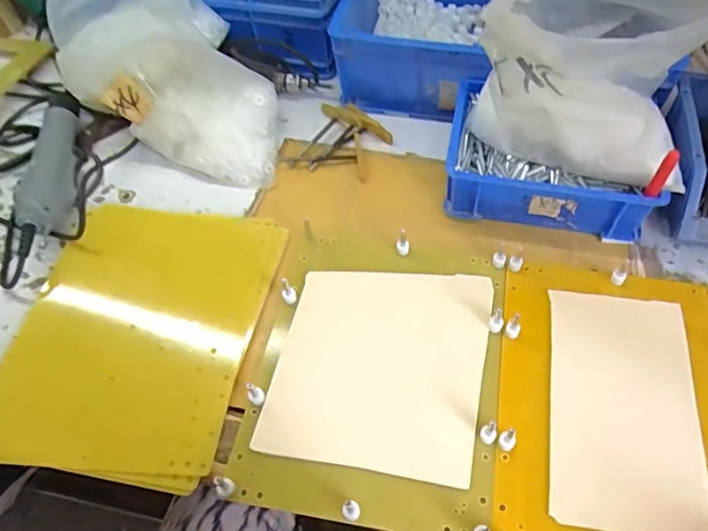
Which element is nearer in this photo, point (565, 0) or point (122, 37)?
point (565, 0)

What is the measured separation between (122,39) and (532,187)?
0.41 metres

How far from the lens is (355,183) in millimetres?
553

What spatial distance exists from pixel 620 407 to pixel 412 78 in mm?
388

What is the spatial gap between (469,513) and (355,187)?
1.075 feet

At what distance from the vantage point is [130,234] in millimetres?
521

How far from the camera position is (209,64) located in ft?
1.79

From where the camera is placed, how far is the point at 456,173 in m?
0.47

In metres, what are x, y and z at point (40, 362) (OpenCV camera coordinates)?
(-0.253, 0.078, 0.442)

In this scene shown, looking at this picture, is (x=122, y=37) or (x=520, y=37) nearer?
(x=520, y=37)

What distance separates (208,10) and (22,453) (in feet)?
1.53

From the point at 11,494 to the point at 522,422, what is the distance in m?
1.05

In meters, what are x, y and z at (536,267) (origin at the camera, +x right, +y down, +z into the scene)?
(0.171, 0.002, 0.475)

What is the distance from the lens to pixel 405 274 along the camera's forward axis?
48.6 cm

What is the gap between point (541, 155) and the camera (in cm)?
48.9

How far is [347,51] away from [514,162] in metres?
0.22

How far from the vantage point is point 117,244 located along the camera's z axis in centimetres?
51.6

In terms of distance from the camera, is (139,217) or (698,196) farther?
(139,217)

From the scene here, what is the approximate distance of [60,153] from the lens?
22.57 inches

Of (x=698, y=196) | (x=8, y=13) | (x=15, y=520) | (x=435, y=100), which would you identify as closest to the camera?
(x=698, y=196)

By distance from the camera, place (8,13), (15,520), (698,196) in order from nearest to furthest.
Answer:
(698,196)
(8,13)
(15,520)

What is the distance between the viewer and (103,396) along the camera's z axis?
16.75 inches

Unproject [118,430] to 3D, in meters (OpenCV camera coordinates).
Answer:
(-0.177, 0.125, 0.410)
